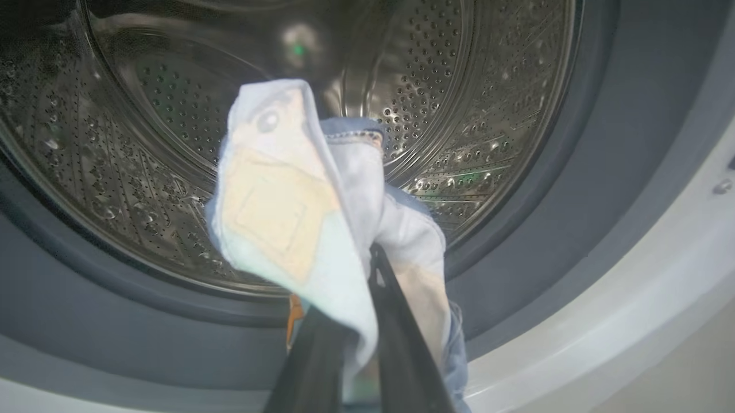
[request] Seen from the camera, which is farther off, the spot at (612, 331) or the spot at (160, 371)?
[A] the spot at (612, 331) [B] the spot at (160, 371)
[reply] A
[request] Camera distance of the spot at (520, 307)?
[A] 17.3 centimeters [B] 25.4 centimeters
[reply] A
[request] Hey, which is nearer the camera, the spot at (489, 293) or the spot at (225, 365)?
[A] the spot at (225, 365) [B] the spot at (489, 293)
[reply] A
